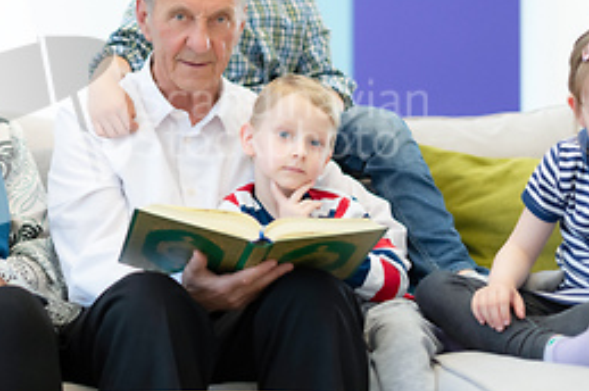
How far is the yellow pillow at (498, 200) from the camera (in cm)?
257.4
